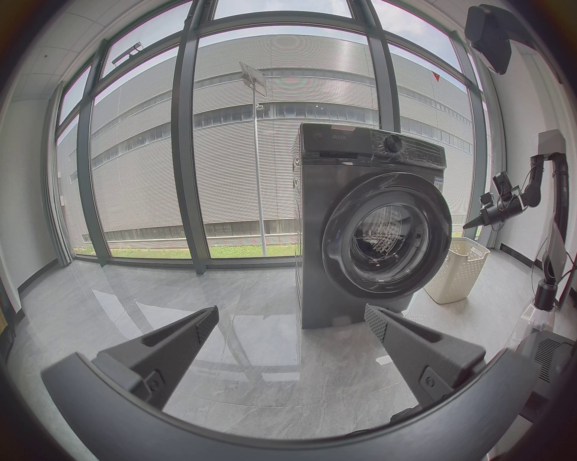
Operator: what is distance of point (322,234) to the camera
(A) 80.0 cm
(B) 49.8 cm
Robot: (B)
Operator: What distance separates point (223,330) from the camera?
(A) 118.2 cm
(B) 375.9 cm
(C) 210.8 cm
(D) 66.3 cm
Robot: (D)
Operator: What's the camera depth reading for point (223,108)?
(A) 182.6 cm
(B) 89.0 cm
Robot: (B)
Operator: Q: distance between point (161,186) and point (219,156)?
(A) 57.5 cm
(B) 231.3 cm
(C) 115.3 cm
(D) 28.6 cm
Robot: (A)
Operator: Tell me how far into the scene point (289,274) sits, measured from the camera.
(A) 46.1 cm
(B) 112.8 cm
(C) 72.1 cm
(D) 176.4 cm
Robot: (B)
